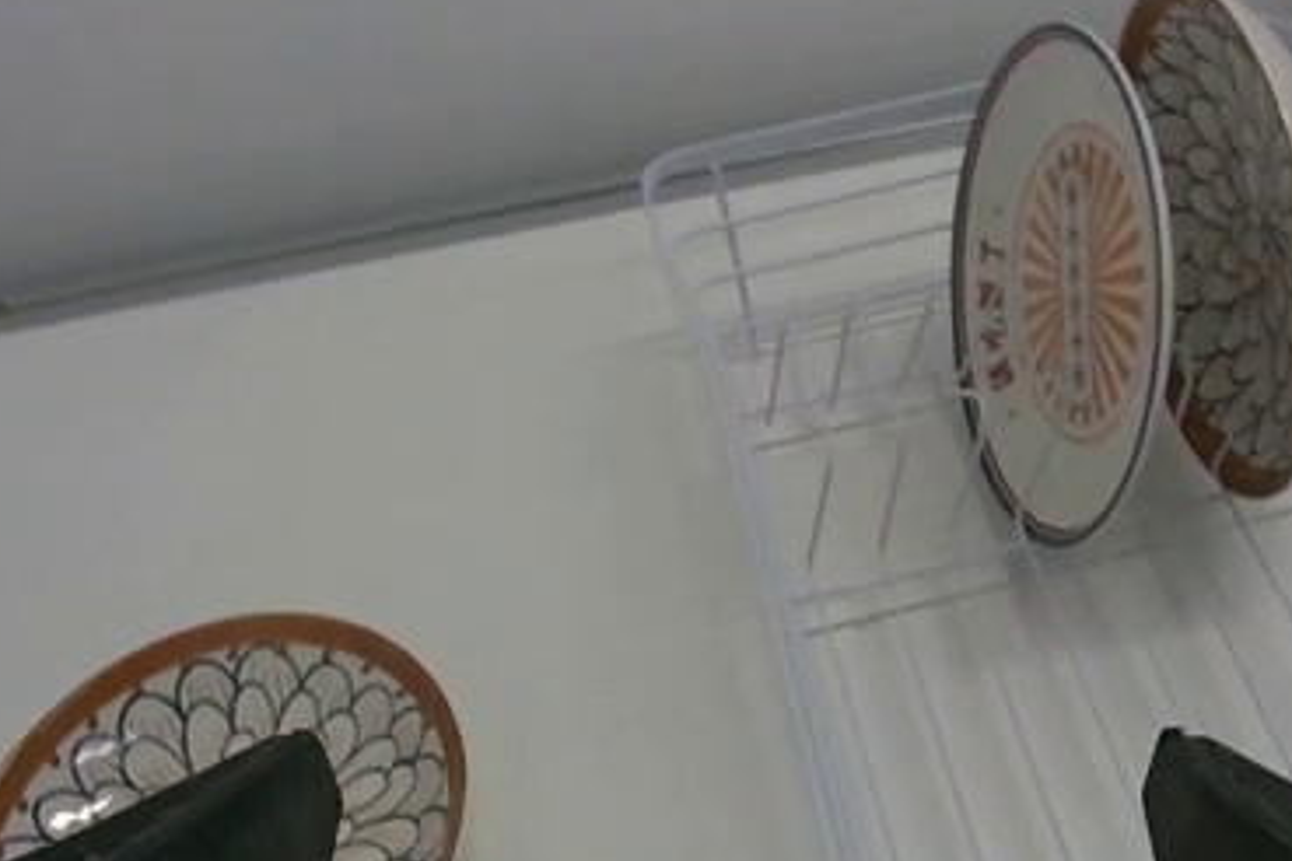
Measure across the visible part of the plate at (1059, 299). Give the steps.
Actual size ≈ 19.4 cm
Opposite edges: (1062, 26), (1062, 544)
Apparent size = 544 − 26 = 518 px
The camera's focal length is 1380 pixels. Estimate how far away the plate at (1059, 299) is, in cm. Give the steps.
Depth = focal length × actual size / apparent size = 1380 × 19.4 / 518 = 51.7 cm
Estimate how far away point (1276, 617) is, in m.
0.568
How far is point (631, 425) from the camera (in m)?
0.671
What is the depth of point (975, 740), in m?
0.549
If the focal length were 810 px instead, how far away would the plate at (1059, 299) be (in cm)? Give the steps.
Depth = focal length × actual size / apparent size = 810 × 19.4 / 518 = 30.3 cm
